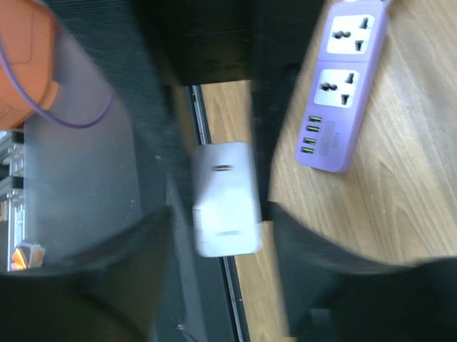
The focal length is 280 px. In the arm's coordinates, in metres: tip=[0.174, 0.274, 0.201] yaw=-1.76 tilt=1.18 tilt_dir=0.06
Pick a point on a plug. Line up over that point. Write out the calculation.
Plug: pixel (225, 200)
Going straight down, the gripper lands at: (219, 209)
Gap right in the picture ≈ 0.010 m
Gap up in the picture ≈ 0.003 m
Picture right, in the arm's axes = (cos(yaw), sin(yaw)) = (cos(-1.76), sin(-1.76)) = (-0.188, -0.982)
Picture up, in the arm's axes = (-sin(yaw), cos(yaw)) = (0.982, -0.188)
Move = gap right * picture right + gap up * picture up = 0.010 * (-0.188, -0.982) + 0.003 * (0.982, -0.188) = (0.001, -0.010) m
New position = tip + move = (0.174, 0.274) + (0.001, -0.010) = (0.175, 0.264) m
Length of the move = sqrt(0.001^2 + (-0.010)^2) = 0.010 m
Lined up before moving (within 0.02 m)? 0.010 < 0.02, so yes
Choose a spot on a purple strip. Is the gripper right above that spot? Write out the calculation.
Purple strip: pixel (343, 85)
Going straight down, the gripper lands at: (219, 209)
Gap right in the picture ≈ 0.051 m
Gap up in the picture ≈ 0.122 m
Picture right, in the arm's axes = (cos(yaw), sin(yaw)) = (cos(-1.76), sin(-1.76)) = (-0.188, -0.982)
Picture up, in the arm's axes = (-sin(yaw), cos(yaw)) = (0.982, -0.188)
Move = gap right * picture right + gap up * picture up = 0.051 * (-0.188, -0.982) + 0.122 * (0.982, -0.188) = (0.110, -0.073) m
New position = tip + move = (0.174, 0.274) + (0.110, -0.073) = (0.284, 0.201) m
Length of the move = sqrt(0.110^2 + (-0.073)^2) = 0.132 m
Lined up (within 0.02 m)? 0.132 >= 0.02, so no
